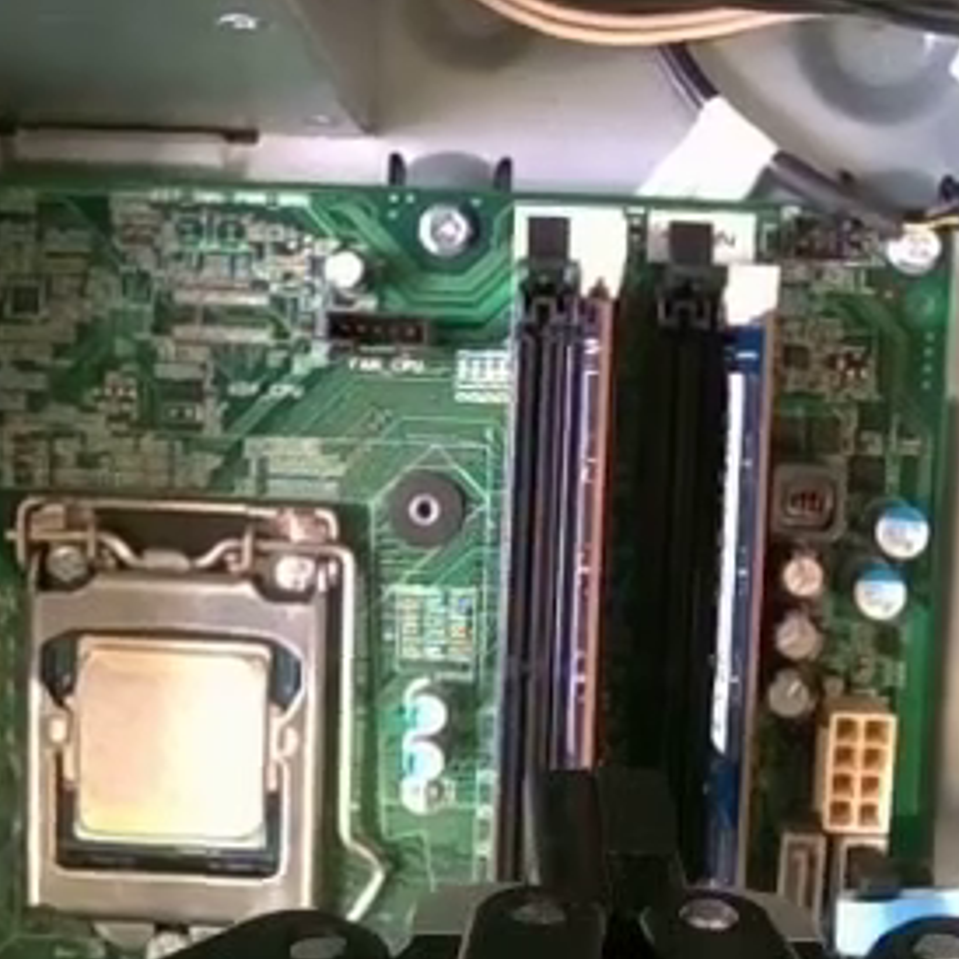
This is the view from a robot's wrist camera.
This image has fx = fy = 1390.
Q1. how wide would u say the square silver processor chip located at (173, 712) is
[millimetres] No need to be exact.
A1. 30

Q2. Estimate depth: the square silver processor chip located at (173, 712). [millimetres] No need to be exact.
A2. 214

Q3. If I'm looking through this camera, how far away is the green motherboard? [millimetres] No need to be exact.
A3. 217

